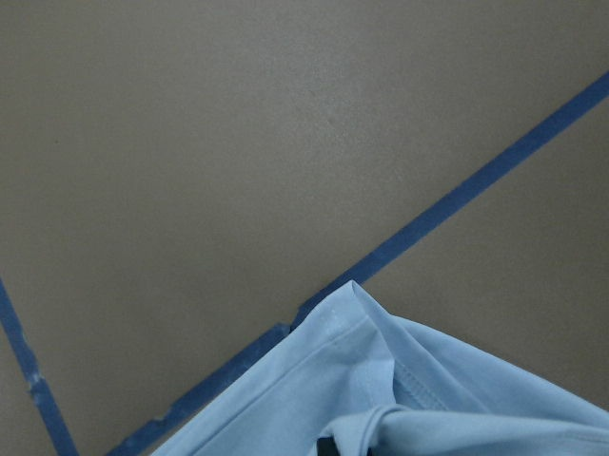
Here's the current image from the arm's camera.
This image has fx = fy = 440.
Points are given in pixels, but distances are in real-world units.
### Any idea how far the spot at pixel [550, 256] is from the spot at pixel [134, 313]? Reply in plain English.
The Euclidean distance from the spot at pixel [550, 256] to the spot at pixel [134, 313] measures 21.3 cm.

### Camera-to-spot at pixel [15, 316] range? Reply in plain English.
The z-distance from the camera to the spot at pixel [15, 316] is 25.3 cm.

### From the spot at pixel [391, 395], how far is the spot at pixel [322, 265]? Reply in plain English.
The spot at pixel [322, 265] lies at a distance from the spot at pixel [391, 395] of about 7.1 cm.

### Work out how far the spot at pixel [391, 395] is from the camera's viewpoint. Reply in plain English.
The spot at pixel [391, 395] has a depth from the camera of 18.7 cm.

### Compute the depth of the spot at pixel [290, 108] in camera coordinates. Reply in plain English.
The spot at pixel [290, 108] has a depth from the camera of 25.8 cm.

### In the actual world, the spot at pixel [15, 316] is how far from the spot at pixel [326, 225]? Reply in plain English.
The spot at pixel [15, 316] and the spot at pixel [326, 225] are 18.7 cm apart.

